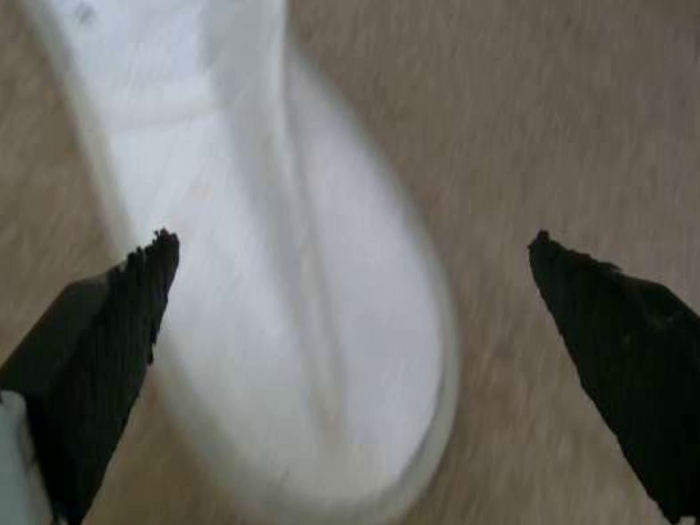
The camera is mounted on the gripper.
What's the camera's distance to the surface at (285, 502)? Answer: 0.157 m
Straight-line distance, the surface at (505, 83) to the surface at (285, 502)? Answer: 0.196 m
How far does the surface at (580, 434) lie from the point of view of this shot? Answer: 0.194 m
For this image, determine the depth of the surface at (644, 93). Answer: 0.258 m
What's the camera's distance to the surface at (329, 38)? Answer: 0.222 m
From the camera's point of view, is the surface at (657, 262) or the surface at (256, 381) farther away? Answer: the surface at (657, 262)
